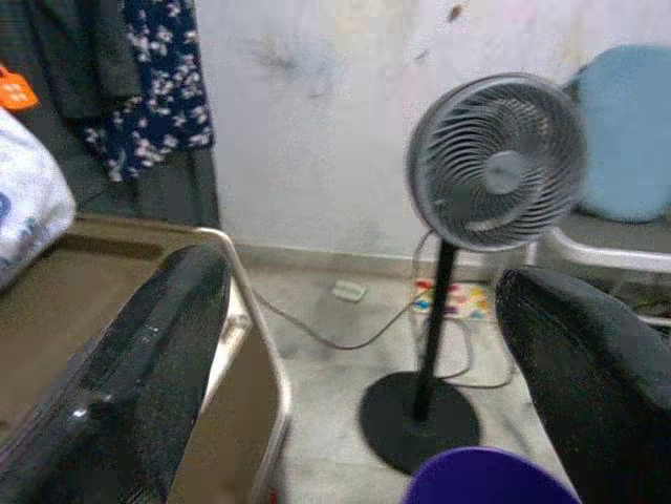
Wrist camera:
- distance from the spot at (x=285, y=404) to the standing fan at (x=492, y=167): 42 cm.
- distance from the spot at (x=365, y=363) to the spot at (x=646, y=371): 111 cm.
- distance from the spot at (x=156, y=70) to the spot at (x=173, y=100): 7 cm.
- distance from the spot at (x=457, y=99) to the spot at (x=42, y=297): 52 cm.
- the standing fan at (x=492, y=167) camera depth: 60 cm.
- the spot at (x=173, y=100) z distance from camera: 101 cm.
